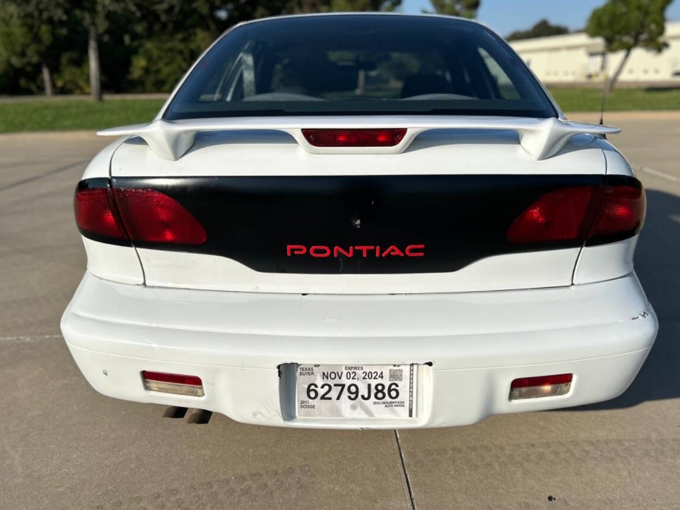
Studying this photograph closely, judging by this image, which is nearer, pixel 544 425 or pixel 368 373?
pixel 368 373

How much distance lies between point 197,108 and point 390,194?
0.88 meters

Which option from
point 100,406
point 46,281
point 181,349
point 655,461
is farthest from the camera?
point 46,281

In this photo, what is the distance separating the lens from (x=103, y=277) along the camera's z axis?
204cm

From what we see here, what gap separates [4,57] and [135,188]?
32.3 metres

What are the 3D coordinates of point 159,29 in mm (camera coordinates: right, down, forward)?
(-5939, -7404, 20916)

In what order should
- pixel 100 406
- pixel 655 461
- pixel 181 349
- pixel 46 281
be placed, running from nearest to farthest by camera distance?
1. pixel 181 349
2. pixel 655 461
3. pixel 100 406
4. pixel 46 281

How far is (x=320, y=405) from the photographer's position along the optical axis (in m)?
1.88

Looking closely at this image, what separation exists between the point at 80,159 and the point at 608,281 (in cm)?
918

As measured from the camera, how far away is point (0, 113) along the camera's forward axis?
1661cm

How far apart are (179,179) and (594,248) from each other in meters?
1.26

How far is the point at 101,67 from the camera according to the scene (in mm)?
32115

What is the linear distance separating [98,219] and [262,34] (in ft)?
4.54

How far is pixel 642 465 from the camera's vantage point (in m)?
2.21

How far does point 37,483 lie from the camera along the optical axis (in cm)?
219

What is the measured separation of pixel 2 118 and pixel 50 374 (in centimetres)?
1457

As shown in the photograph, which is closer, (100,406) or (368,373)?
(368,373)

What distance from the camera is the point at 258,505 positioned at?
205 centimetres

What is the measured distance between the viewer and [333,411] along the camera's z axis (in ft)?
6.22

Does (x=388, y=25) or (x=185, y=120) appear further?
(x=388, y=25)

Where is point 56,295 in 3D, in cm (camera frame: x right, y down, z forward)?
(-174, 25, 391)

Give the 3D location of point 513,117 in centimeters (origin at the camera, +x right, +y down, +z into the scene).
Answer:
(56, -45, 204)

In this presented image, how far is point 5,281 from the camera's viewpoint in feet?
13.7
